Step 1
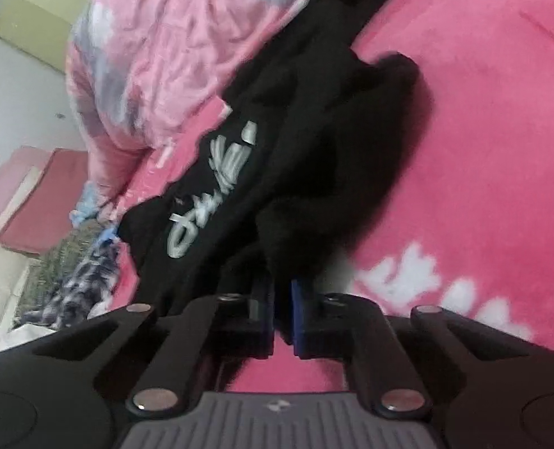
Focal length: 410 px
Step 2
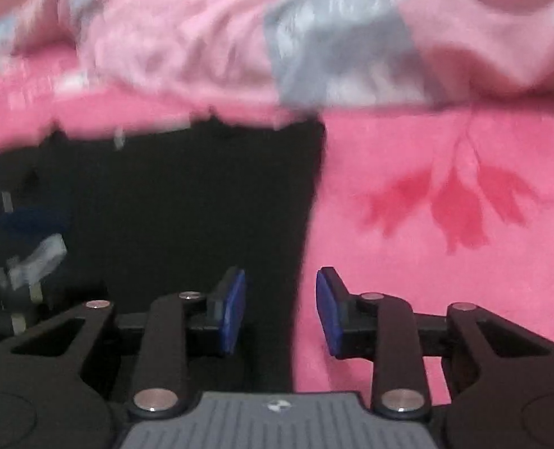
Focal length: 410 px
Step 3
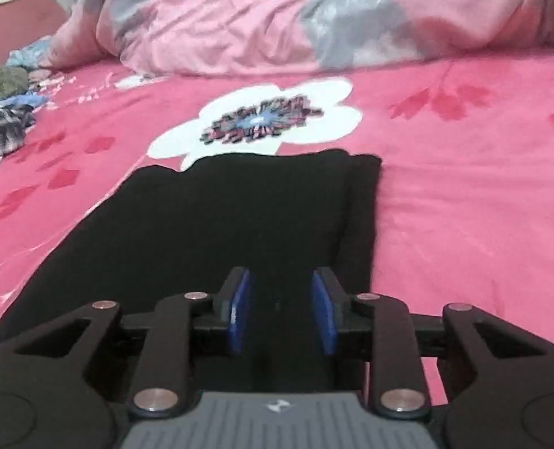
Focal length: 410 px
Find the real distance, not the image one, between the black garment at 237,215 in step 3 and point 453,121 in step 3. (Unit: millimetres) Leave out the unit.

228

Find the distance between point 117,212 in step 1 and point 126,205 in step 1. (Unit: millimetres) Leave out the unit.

176

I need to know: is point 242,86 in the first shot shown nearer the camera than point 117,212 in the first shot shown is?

yes

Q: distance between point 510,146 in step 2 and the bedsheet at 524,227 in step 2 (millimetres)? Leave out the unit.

75

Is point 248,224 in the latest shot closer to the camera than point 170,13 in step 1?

yes

